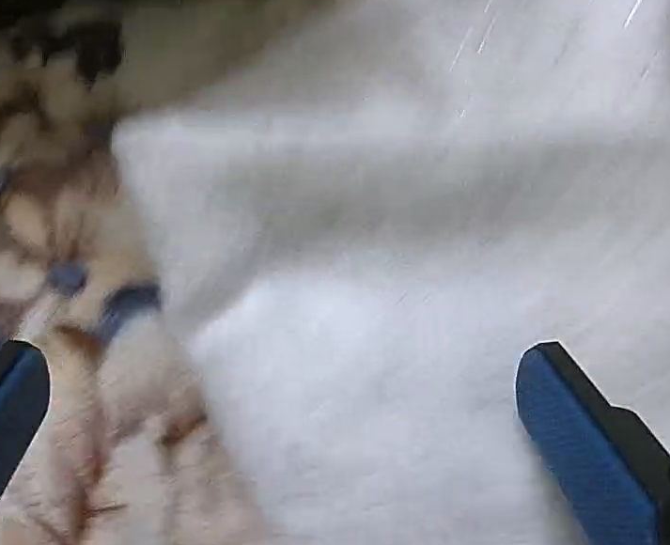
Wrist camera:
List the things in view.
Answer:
white cloth, floral fabric, two blue-and-black gripper fingers, dark item
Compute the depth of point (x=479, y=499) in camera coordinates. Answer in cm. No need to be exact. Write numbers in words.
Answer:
fourteen centimetres
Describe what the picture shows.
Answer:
A blurry close-up shows a white cloth lying over a floral-patterned surface, with two blue-and-black gripper fingers at the edges.
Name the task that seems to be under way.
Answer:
handling a white cloth
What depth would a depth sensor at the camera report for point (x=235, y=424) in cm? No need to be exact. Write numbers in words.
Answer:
fifteen centimetres
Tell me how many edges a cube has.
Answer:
12
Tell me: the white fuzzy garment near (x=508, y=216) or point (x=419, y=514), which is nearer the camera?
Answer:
point (x=419, y=514)
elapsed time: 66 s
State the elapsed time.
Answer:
66 s
